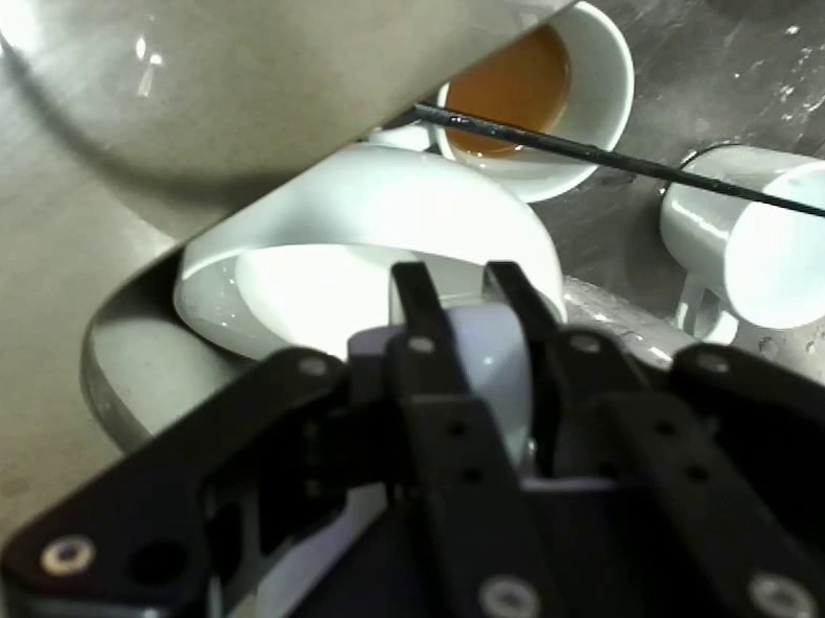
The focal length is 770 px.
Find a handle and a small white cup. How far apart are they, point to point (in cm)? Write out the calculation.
Handle: at (702, 316), depth ~ 41.0 cm
Small white cup: at (776, 261), depth ~ 38.2 cm
Difference in the image plane ~ 3.8 cm
Depth difference = 41.0 - 38.2 = 2.8 cm
Total distance = sqrt(difference in the image plane**2 + depth difference**2) = sqrt(3.8**2 + 2.8**2) = 4.7 cm
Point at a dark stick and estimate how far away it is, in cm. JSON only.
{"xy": [447, 118], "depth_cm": 30.7}
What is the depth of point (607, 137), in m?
0.337
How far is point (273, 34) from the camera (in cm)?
17.7
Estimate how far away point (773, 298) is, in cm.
38.8
